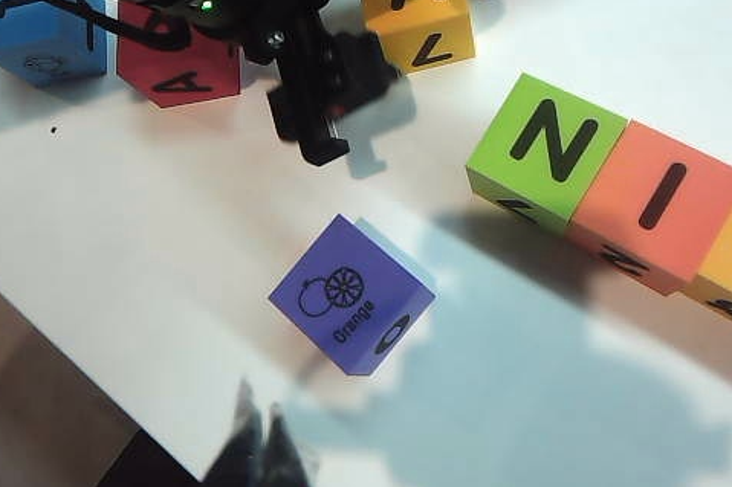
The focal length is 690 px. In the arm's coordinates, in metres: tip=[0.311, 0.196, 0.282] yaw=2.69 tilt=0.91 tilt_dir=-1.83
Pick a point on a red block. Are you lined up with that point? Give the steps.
Red block: pixel (202, 72)
Spot straight below the gripper: (446, 419)
Gap right in the image ~ -0.123 m
Gap up in the image ~ 0.178 m
Image right, in the arm's axes = (cos(yaw), sin(yaw)) = (cos(2.69), sin(2.69)) = (-0.900, 0.436)
Image up, in the arm's axes = (-sin(yaw), cos(yaw)) = (-0.436, -0.900)
Move = gap right * image right + gap up * image up = -0.123 * (-0.900, 0.436) + 0.178 * (-0.436, -0.900) = (0.033, -0.214) m
Target = tip + move = (0.311, 0.196) + (0.033, -0.214) = (0.344, -0.018) m
Length of the move = sqrt(0.033**2 + (-0.214)**2) = 0.217 m
Lined up (within 0.02 m)? 0.217 >= 0.02, so no
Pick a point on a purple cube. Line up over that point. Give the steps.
Purple cube: pixel (347, 295)
Spot straight below the gripper: (446, 419)
Gap right in the image ~ -0.037 m
Gap up in the image ~ 0.052 m
Image right, in the arm's axes = (cos(yaw), sin(yaw)) = (cos(2.69), sin(2.69)) = (-0.900, 0.436)
Image up, in the arm's axes = (-sin(yaw), cos(yaw)) = (-0.436, -0.900)
Move = gap right * image right + gap up * image up = -0.037 * (-0.900, 0.436) + 0.052 * (-0.436, -0.900) = (0.011, -0.063) m
Target = tip + move = (0.311, 0.196) + (0.011, -0.063) = (0.322, 0.133) m
Length of the move = sqrt(0.011**2 + (-0.063)**2) = 0.064 m
Lined up before moving (within 0.02 m)? 0.064 >= 0.02, so no
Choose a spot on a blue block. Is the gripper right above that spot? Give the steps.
Blue block: pixel (35, 41)
Spot straight below the gripper: (446, 419)
Gap right in the image ~ -0.223 m
Gap up in the image ~ 0.202 m
Image right, in the arm's axes = (cos(yaw), sin(yaw)) = (cos(2.69), sin(2.69)) = (-0.900, 0.436)
Image up, in the arm's axes = (-sin(yaw), cos(yaw)) = (-0.436, -0.900)
Move = gap right * image right + gap up * image up = -0.223 * (-0.900, 0.436) + 0.202 * (-0.436, -0.900) = (0.113, -0.279) m
Target = tip + move = (0.311, 0.196) + (0.113, -0.279) = (0.424, -0.083) m
Length of the move = sqrt(0.113**2 + (-0.279)**2) = 0.301 m
Lined up (within 0.02 m)? 0.301 >= 0.02, so no
